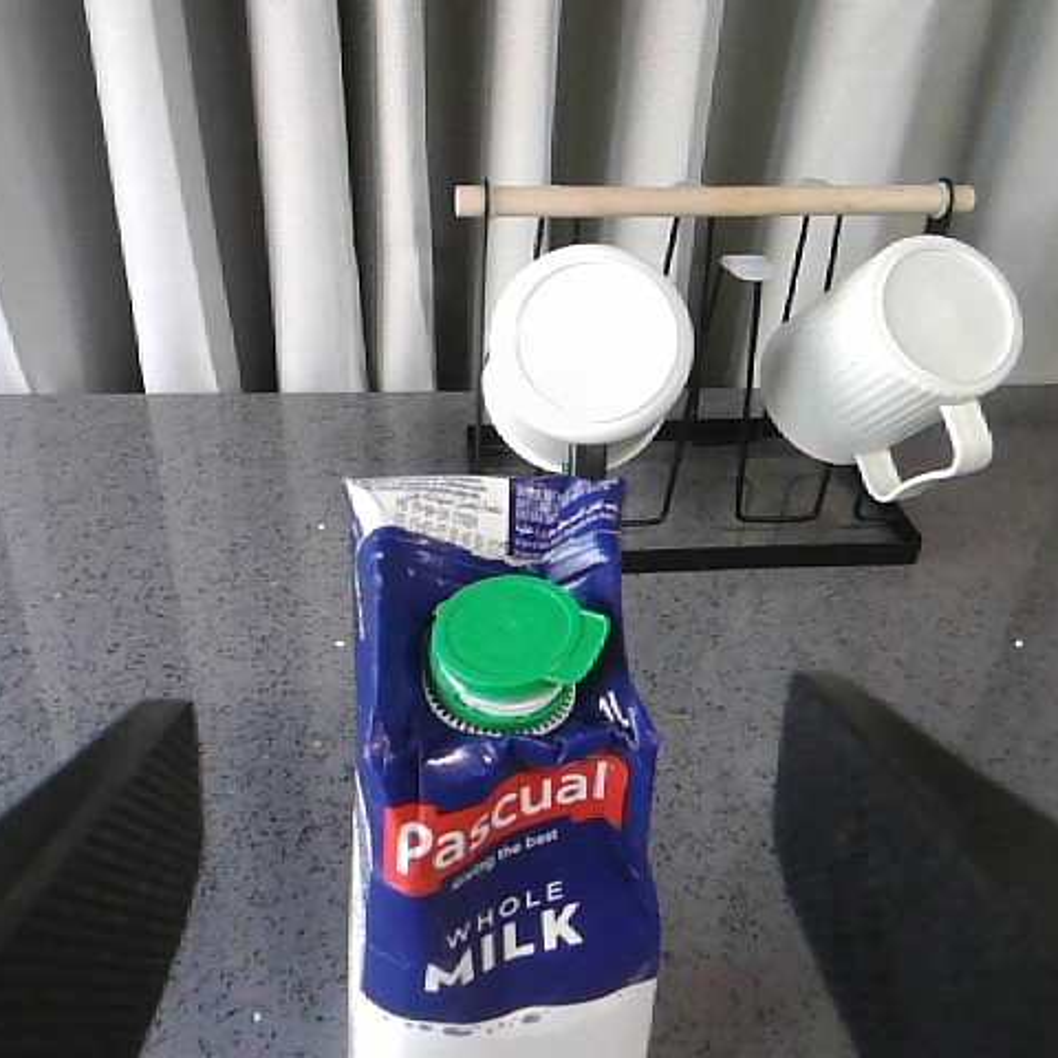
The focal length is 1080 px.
**Question:** Looking at the picture, what's the actual width of the cup at pixel column 904, row 347 in centimetres? Leave out the unit.
**Answer:** 11.4

